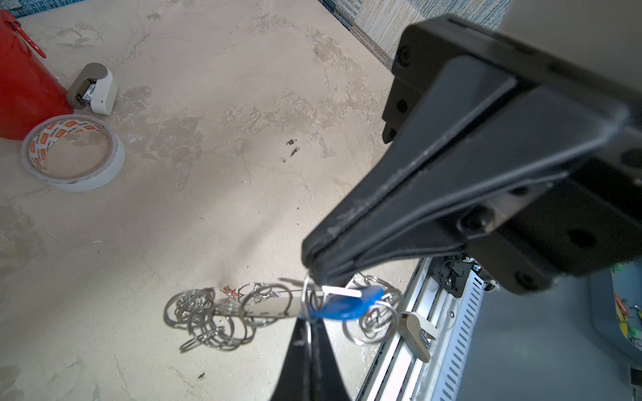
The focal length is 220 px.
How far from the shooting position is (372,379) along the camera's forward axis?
0.321m

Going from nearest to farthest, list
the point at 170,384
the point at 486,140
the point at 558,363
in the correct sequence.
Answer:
the point at 486,140 → the point at 170,384 → the point at 558,363

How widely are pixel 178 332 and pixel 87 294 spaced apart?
107 mm

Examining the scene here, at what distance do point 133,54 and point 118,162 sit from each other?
0.193 m

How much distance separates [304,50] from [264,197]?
345 mm

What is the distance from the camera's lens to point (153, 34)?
0.397 m

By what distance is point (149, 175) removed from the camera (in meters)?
0.317

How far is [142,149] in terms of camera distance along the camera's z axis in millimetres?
326

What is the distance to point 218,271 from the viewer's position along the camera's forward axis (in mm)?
304

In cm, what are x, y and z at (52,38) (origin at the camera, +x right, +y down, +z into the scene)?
(-38.7, -22.0, 34.0)

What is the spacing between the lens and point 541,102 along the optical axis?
0.201 ft

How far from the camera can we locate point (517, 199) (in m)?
0.075

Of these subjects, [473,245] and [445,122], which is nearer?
[445,122]

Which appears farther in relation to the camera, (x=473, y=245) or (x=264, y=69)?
(x=264, y=69)

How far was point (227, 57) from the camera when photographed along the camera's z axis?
1.411 feet

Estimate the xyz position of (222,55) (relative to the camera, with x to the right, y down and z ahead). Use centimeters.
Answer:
(-16.2, -24.5, 42.8)

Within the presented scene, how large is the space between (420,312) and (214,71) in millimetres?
534
